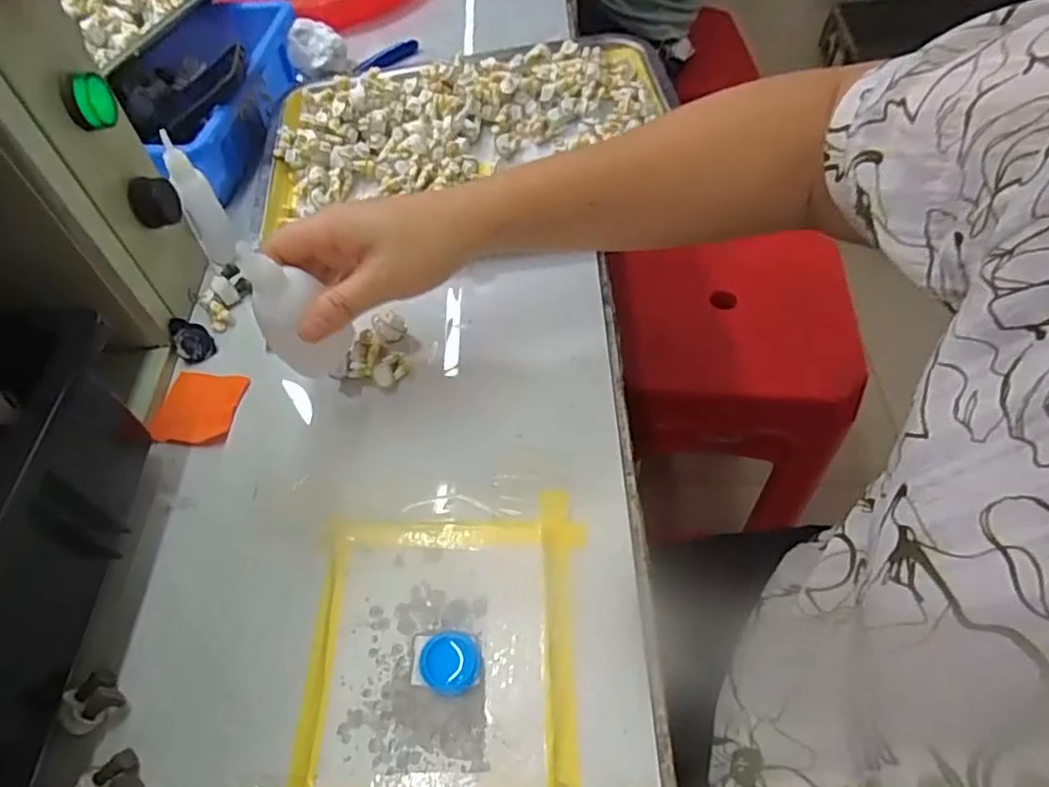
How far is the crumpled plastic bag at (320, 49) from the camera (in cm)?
57.5
